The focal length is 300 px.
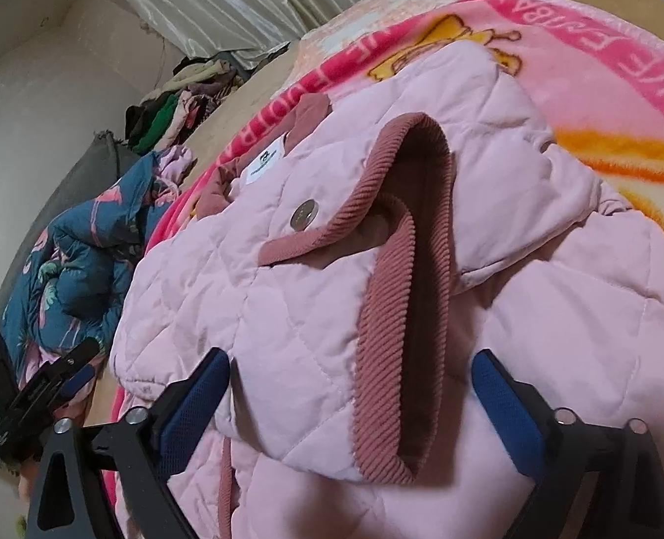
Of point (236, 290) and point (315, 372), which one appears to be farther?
point (236, 290)

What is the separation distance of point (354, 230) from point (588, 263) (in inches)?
3.70

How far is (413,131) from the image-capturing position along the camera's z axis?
11.5cm

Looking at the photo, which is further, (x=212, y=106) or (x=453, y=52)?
(x=212, y=106)

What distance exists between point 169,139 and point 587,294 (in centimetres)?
216.7

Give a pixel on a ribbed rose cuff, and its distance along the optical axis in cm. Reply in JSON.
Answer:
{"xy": [401, 299], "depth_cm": 8.4}

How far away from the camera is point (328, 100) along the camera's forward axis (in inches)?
12.17

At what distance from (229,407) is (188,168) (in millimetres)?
1028

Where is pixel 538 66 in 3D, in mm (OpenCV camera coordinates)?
(183, -186, 178)

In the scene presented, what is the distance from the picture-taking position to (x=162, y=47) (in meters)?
1.812

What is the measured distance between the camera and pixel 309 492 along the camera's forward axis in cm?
11.8

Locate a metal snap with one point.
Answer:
[304, 216]

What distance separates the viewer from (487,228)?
0.110m

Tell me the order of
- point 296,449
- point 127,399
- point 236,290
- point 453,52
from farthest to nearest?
point 127,399 → point 453,52 → point 236,290 → point 296,449

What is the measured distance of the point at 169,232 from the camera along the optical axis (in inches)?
23.59

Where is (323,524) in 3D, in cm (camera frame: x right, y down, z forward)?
(-0.6, 12.0, 10.4)

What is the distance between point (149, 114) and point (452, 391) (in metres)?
2.260

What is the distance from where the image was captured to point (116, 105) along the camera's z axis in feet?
6.173

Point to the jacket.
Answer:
(279, 320)

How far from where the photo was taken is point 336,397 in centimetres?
8.1
